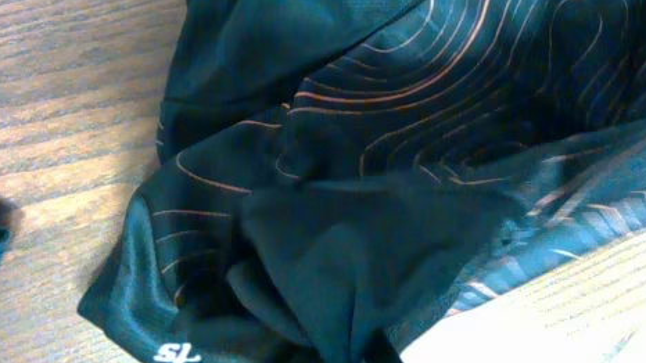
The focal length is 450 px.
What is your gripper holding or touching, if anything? It seems to be pinching a bunched-up part of the dark cloth.
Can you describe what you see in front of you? A crumpled dark teal piece of cloth, patterned with thin curving lines, is spread over a surface with a wood grain. Part of it is bunched up near the bottom of the view, and there is a small white mark close to its lower edge. Bright light falls on the lower right.
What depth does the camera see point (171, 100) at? 0.223 meters
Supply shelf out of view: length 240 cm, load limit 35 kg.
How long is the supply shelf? 240 cm
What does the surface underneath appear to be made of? Wood or wood-look laminate
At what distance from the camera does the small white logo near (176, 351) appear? 0.205 meters
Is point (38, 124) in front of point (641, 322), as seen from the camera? Yes
